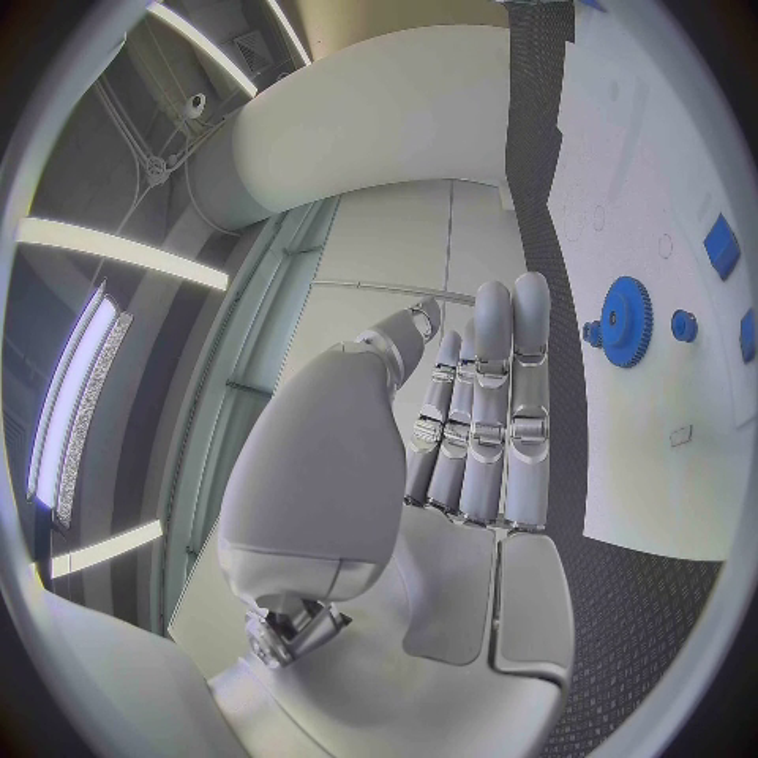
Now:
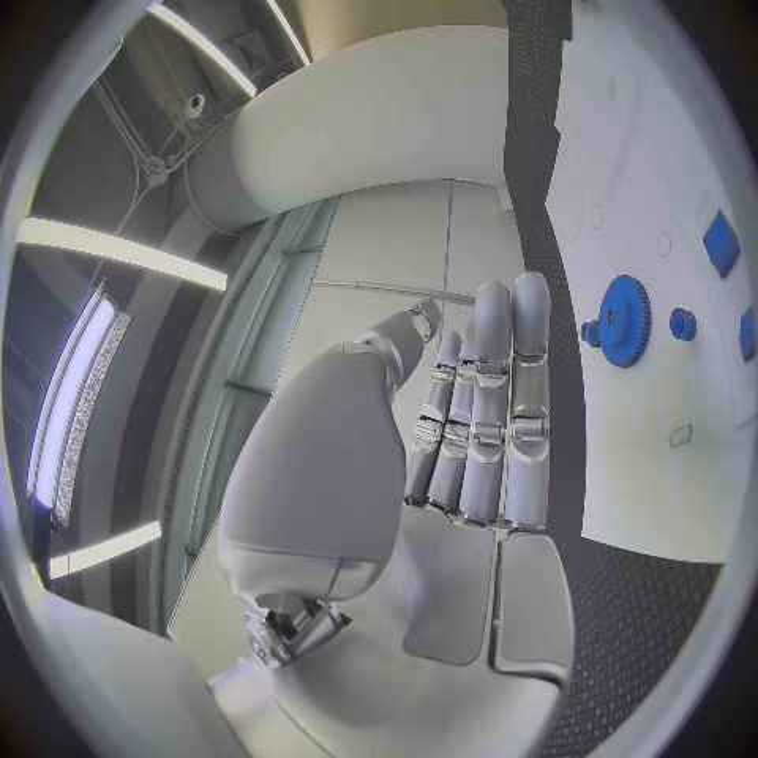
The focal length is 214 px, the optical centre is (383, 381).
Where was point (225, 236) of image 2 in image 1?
[226, 235]
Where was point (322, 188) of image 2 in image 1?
[323, 188]
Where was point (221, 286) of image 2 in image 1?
[223, 286]
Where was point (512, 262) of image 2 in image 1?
[514, 262]
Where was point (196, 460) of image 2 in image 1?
[197, 459]
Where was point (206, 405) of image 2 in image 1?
[207, 404]
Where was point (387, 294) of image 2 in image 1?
[388, 294]
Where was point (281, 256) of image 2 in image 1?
[282, 256]
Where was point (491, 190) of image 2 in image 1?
[493, 190]
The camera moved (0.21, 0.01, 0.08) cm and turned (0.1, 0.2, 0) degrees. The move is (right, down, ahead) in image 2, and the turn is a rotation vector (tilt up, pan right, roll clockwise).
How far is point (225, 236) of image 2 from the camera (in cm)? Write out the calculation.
In image 1: (226, 235)
Lens distortion: too large to triangulate
Estimated depth ≈ 151.8 cm
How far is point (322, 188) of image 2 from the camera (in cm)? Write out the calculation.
In image 1: (323, 188)
Lens distortion: too large to triangulate
Estimated depth ≈ 131.8 cm
